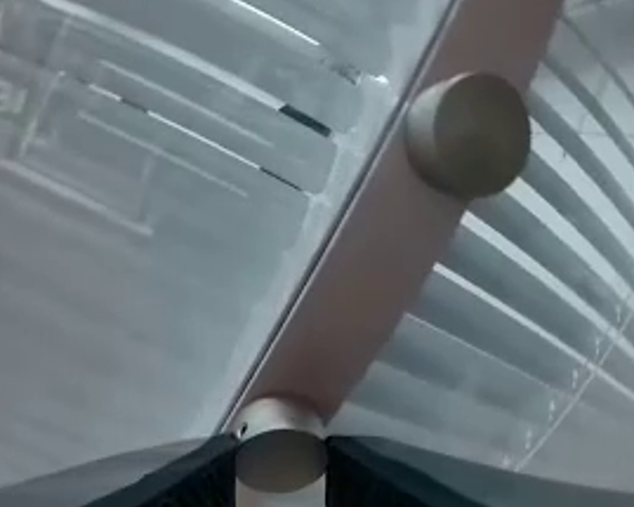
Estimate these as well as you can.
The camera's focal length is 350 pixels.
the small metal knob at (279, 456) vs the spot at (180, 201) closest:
small metal knob at (279, 456)
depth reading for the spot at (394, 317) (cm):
8
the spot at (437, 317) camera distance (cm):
12
